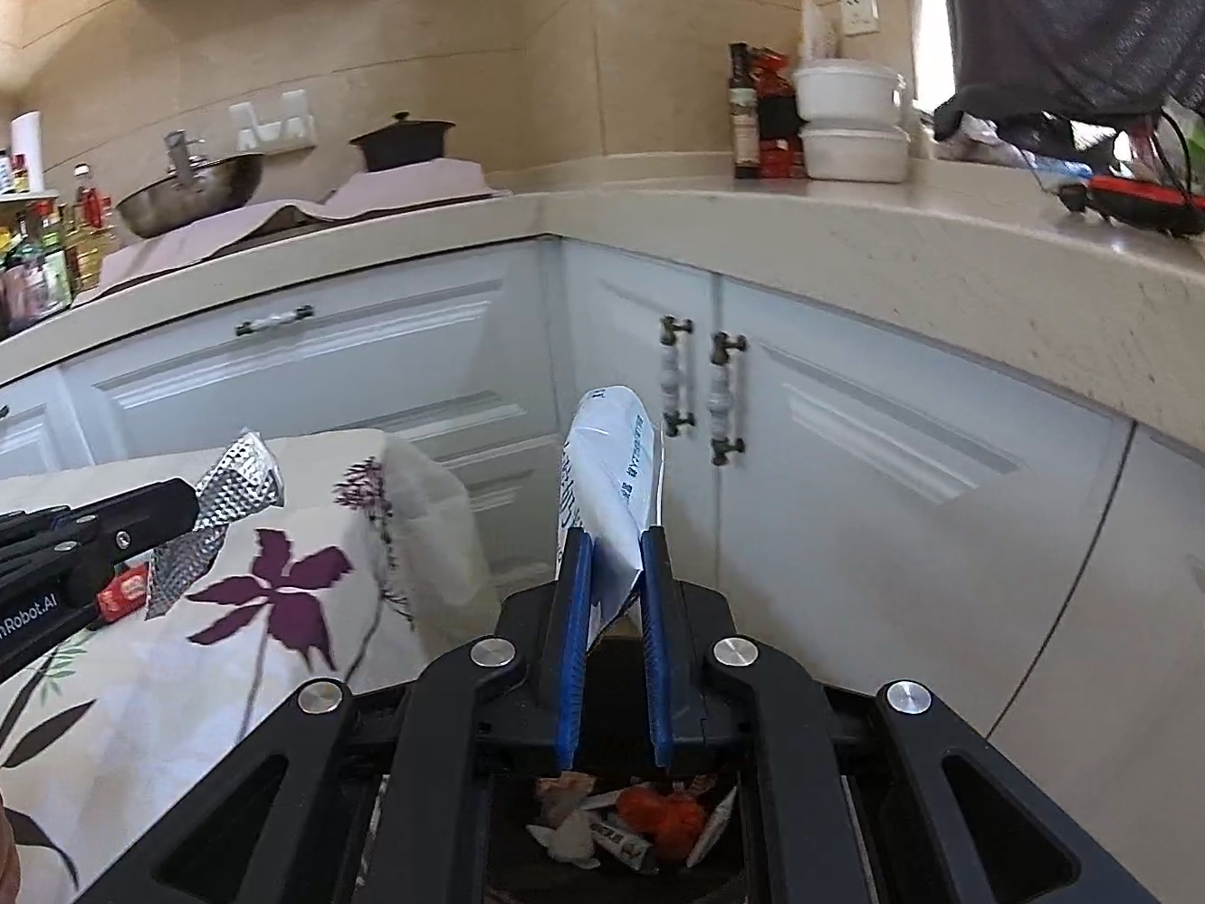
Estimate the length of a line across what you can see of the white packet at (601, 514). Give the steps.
True size ≈ 2.3 cm
Edge pixels: (560, 512), (659, 519)
Size in the image = √((659 − 560)² + (519 − 512)²) = 99 px
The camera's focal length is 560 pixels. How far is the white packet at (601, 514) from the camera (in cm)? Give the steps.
Depth = focal length × true size / size in the image = 560 × 2.3 / 99 = 13.0 cm
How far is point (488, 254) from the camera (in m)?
0.75
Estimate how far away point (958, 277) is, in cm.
21.2
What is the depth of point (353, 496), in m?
0.37
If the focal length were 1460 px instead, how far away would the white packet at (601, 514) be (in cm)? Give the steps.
Depth = focal length × true size / size in the image = 1460 × 2.3 / 99 = 33.9 cm
